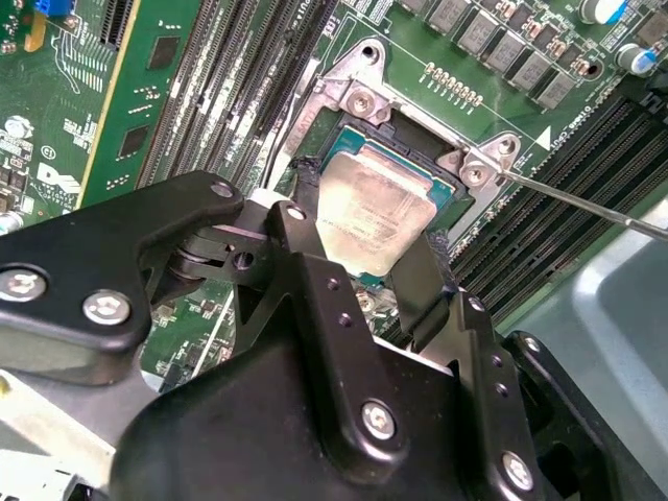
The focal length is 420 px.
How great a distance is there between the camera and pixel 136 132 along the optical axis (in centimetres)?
12.5

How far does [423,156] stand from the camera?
144mm

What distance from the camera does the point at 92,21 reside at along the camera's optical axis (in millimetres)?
125

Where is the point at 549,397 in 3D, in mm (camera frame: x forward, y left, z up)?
(99, -52, -36)

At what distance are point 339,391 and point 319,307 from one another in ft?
0.059

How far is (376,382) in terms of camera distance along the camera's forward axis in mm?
68

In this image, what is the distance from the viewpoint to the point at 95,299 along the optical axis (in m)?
0.061

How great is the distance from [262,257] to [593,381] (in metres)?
0.126

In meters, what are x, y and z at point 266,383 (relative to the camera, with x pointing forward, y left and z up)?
(0.066, 0.010, -0.021)

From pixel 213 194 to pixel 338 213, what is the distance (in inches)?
2.19

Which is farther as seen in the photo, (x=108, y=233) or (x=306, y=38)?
(x=306, y=38)

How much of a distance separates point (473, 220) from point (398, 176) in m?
0.037

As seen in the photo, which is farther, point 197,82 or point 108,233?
point 197,82

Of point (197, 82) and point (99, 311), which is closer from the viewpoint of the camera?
point (99, 311)

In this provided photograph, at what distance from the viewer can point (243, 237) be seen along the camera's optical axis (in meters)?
0.101

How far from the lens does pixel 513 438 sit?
7.3cm

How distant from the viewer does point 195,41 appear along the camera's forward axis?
0.122 meters

